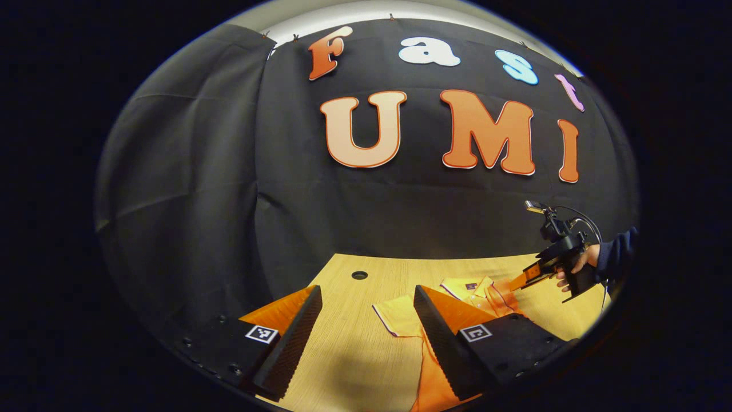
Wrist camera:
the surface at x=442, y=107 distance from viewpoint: 49 centimetres
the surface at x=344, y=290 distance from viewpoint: 53 centimetres
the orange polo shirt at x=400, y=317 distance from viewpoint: 39 centimetres
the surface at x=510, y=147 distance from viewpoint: 47 centimetres
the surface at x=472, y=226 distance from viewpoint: 61 centimetres
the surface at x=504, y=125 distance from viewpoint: 44 centimetres
